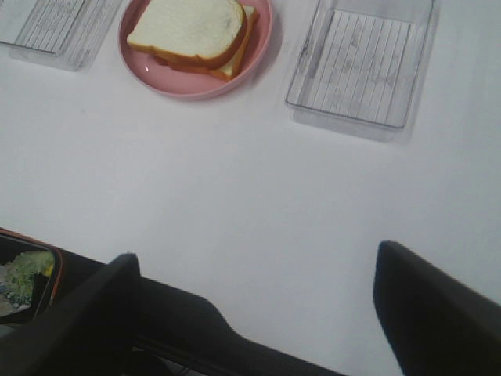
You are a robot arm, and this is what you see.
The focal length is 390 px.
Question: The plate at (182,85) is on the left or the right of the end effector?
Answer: left

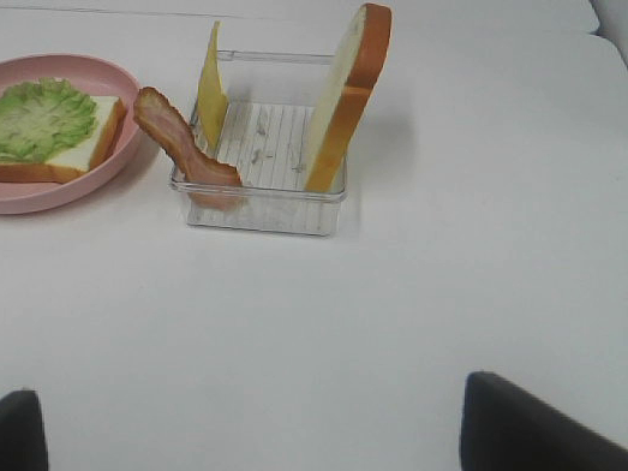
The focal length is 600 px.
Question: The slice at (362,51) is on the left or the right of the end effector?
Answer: right

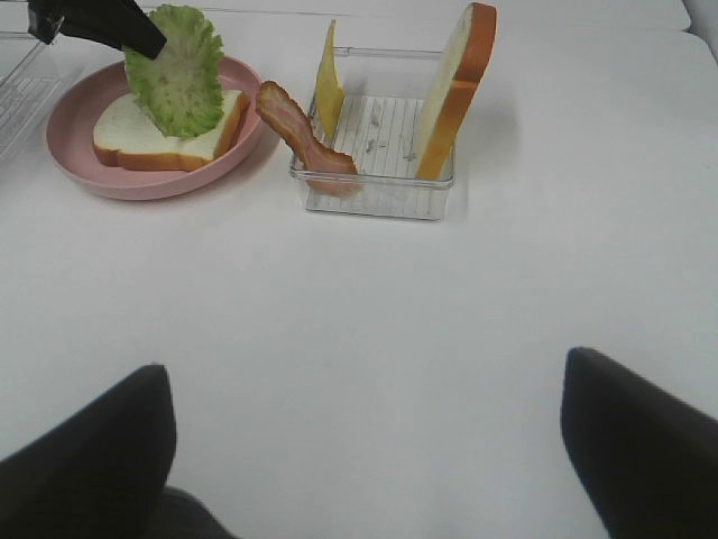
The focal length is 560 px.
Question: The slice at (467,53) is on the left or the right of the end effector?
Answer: right

